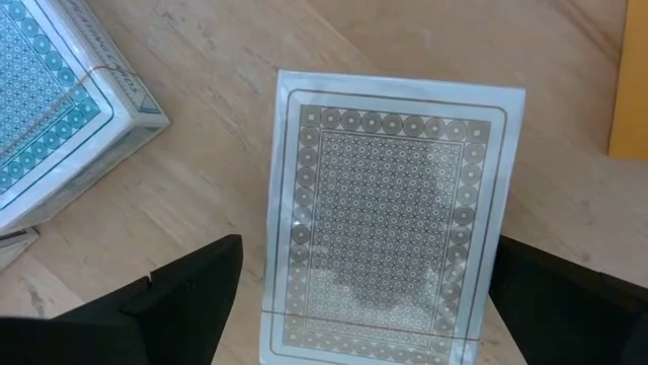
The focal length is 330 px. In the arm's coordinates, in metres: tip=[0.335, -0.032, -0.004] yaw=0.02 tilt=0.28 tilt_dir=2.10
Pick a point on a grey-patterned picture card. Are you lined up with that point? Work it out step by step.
Grey-patterned picture card: at (385, 212)
Spot straight below the gripper: (356, 243)
Gap right in the picture: about 0.008 m
Gap up in the picture: about 0.014 m
Picture right, in the arm's axes = (cos(yaw), sin(yaw)) = (cos(0.02), sin(0.02)) = (1.000, 0.020)
Picture up, in the arm's axes = (-sin(yaw), cos(yaw)) = (-0.020, 1.000)
Move = gap right * picture right + gap up * picture up = 0.008 * (1.000, 0.020) + 0.014 * (-0.020, 1.000) = (0.008, 0.014) m
Target = tip + move = (0.335, -0.032) + (0.008, 0.014) = (0.343, -0.018) m
Distance to move = sqrt(0.008^2 + 0.014^2) = 0.016 m
Lined up (within 0.02 m)? 0.016 < 0.02, so yes
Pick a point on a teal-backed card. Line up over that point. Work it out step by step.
Teal-backed card: at (51, 112)
Spot straight below the gripper: (356, 243)
Gap right in the picture: about -0.091 m
Gap up in the picture: about 0.043 m
Picture right, in the arm's axes = (cos(yaw), sin(yaw)) = (cos(0.02), sin(0.02)) = (1.000, 0.020)
Picture up, in the arm's axes = (-sin(yaw), cos(yaw)) = (-0.020, 1.000)
Move = gap right * picture right + gap up * picture up = -0.091 * (1.000, 0.020) + 0.043 * (-0.020, 1.000) = (-0.092, 0.041) m
Target = tip + move = (0.335, -0.032) + (-0.092, 0.041) = (0.243, 0.009) m
Distance to move = sqrt((-0.092)^2 + 0.041^2) = 0.101 m
Lined up already (within 0.02 m)? 0.101 >= 0.02, so no
